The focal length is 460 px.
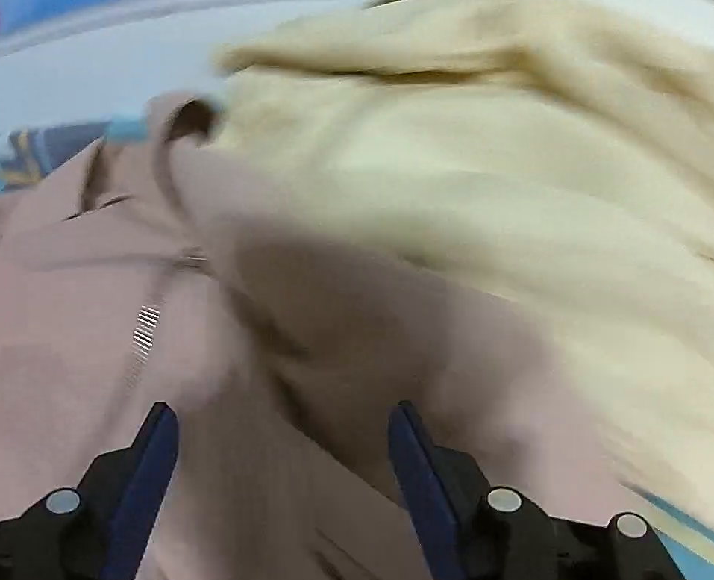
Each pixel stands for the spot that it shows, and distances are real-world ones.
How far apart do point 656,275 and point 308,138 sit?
18.4 cm

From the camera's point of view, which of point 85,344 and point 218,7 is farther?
point 218,7

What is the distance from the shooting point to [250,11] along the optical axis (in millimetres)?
304

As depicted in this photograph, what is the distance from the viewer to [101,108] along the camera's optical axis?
1.252 ft

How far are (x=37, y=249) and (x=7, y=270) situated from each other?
27 mm

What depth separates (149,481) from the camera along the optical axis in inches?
3.22

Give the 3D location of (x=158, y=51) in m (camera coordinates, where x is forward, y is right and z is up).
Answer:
(0.335, -0.162, 0.209)

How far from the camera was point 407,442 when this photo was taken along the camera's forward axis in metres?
0.099

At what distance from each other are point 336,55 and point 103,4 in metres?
0.249

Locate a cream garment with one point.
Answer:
[541,189]

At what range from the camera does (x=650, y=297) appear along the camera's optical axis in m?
0.173

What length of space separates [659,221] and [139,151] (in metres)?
0.366

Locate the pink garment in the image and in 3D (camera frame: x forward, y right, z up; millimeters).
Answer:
(41, 383), at (195, -160, -48)

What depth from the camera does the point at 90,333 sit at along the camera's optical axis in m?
0.214

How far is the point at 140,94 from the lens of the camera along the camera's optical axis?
368 mm

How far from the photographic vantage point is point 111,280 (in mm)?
236

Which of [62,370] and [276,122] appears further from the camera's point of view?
[276,122]

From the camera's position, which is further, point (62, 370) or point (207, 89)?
point (207, 89)

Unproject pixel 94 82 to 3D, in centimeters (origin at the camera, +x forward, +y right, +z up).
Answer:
(36.2, -24.4, 20.5)
